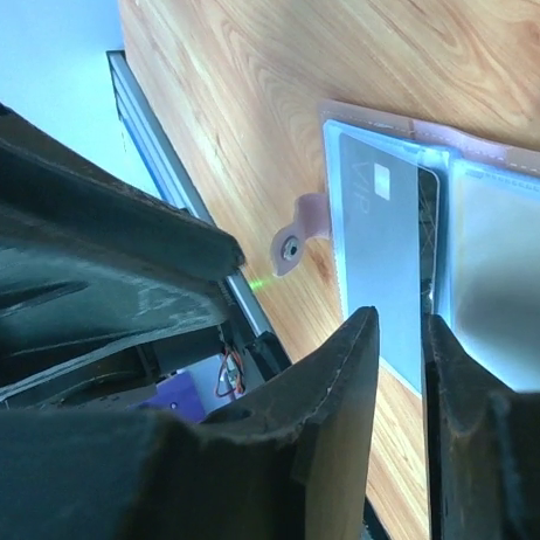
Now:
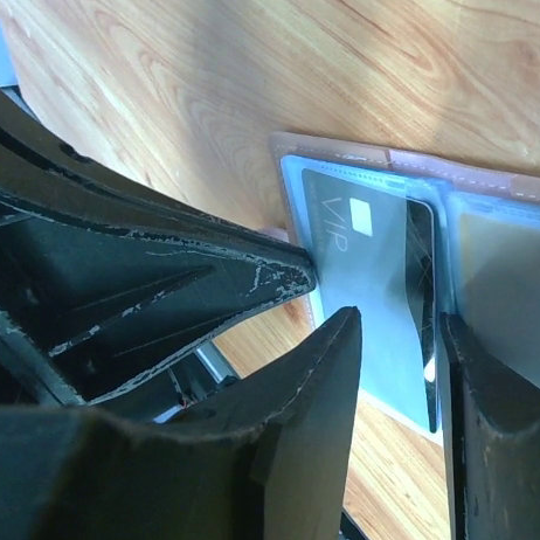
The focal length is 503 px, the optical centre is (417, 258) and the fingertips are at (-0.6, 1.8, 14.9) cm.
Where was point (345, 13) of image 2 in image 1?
out of view
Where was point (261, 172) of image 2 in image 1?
[309, 137]
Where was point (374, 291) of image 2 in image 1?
[386, 250]
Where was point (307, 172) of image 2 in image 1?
[344, 137]
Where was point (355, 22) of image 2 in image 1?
[397, 0]
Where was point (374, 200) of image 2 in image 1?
[393, 166]
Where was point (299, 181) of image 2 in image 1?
[337, 145]
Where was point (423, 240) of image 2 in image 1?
[429, 204]
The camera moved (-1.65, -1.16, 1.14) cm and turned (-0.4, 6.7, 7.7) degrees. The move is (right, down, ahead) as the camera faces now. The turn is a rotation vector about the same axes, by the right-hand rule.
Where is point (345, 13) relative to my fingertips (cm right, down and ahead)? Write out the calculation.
Match in image 1: out of view, so can't triangulate
Depth by eye ≈ 13.3 cm
Right of the camera = (x − centre x) × depth ÷ focal length = (345 − 417) × 13.3 ÷ 503 = -1.9 cm
Down from the camera = (y − centre y) × depth ÷ focal length = (13 − 258) × 13.3 ÷ 503 = -6.5 cm
From the fingertips = (right, down, depth) − fingertips = (-1.9, -6.5, 13.3) − (-0.6, 1.8, 14.9) = (-1.3, -8.3, -1.6) cm
If I closed now, would that point be between the fingertips? no
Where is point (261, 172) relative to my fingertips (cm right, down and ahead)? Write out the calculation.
Match in image 1: (309, 137)
Lens distortion: small
Corrected for the turn = (309, 137) rotated by (0.4, -6.7, -7.7) degrees = (229, 149)
Disparity in x = 229 − 261 = -32 px
Pixels from centre = 229 − 417 = -188 px
Depth = (focal length × move right − pixels from centre × move ahead) ÷ disparity = (503 × (-1.65) − (-188) × 1.14) ÷ (-32) = (-829.95 − (-214.32)) ÷ (-32) = -615.63 ÷ (-32) = 19.2 cm
Right of the camera = (x − centre x) × depth ÷ focal length = (261 − 417) × 19.2 ÷ 503 = -6.0 cm
Down from the camera = (y − centre y) × depth ÷ focal length = (172 − 258) × 19.2 ÷ 503 = -3.3 cm
From the fingertips = (right, down, depth) − fingertips = (-6.0, -3.3, 19.2) − (-0.6, 1.8, 14.9) = (-5.4, -5.1, 4.3) cm
If I closed now, would that point be between the fingertips? no
